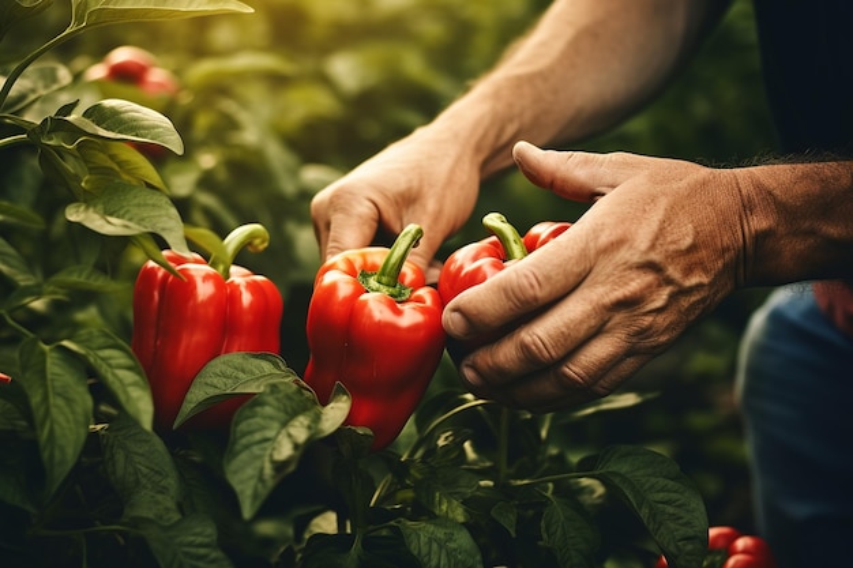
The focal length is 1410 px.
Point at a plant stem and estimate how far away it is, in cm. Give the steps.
Location: (394, 266)
Opposite edges: (380, 292), (416, 225)
Size in pixels = sqrt((416 - 380)^2 + (292 - 225)^2) = 76 px
Real size: about 4.8 cm
Distance from the camera = focal length * real size / size in pixels = 1410 * 4.8 / 76 = 89.1 cm
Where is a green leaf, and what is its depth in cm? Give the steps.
Location: (56, 406)
Opposite edges: (45, 345), (64, 477)
Size in pixels = sqrt((64 - 45)^2 + (477 - 345)^2) = 133 px
Real size: about 6.7 cm
Distance from the camera = focal length * real size / size in pixels = 1410 * 6.7 / 133 = 71.0 cm
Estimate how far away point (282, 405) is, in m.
0.753
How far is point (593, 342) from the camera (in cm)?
85.9
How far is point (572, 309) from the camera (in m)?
0.841
